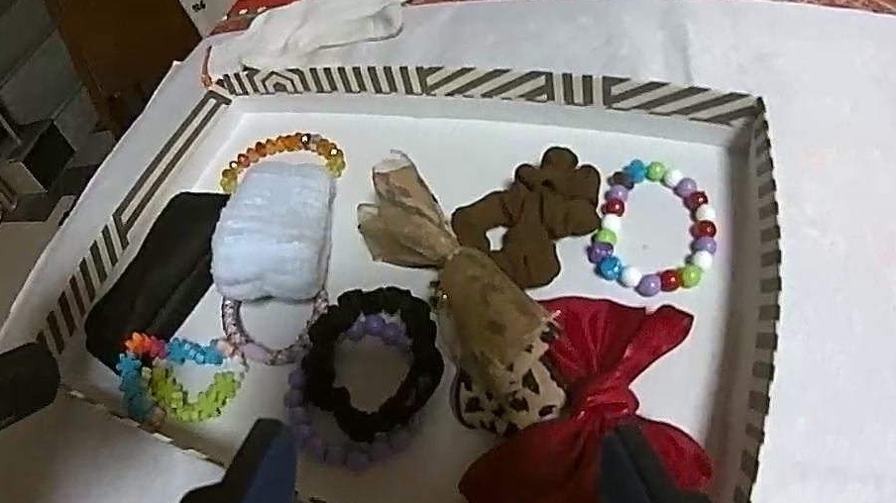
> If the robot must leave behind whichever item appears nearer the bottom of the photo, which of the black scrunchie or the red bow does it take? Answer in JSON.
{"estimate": "the black scrunchie"}
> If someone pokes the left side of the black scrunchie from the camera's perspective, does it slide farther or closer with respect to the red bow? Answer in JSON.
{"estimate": "closer"}
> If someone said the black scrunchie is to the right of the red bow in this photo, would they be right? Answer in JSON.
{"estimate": "no"}
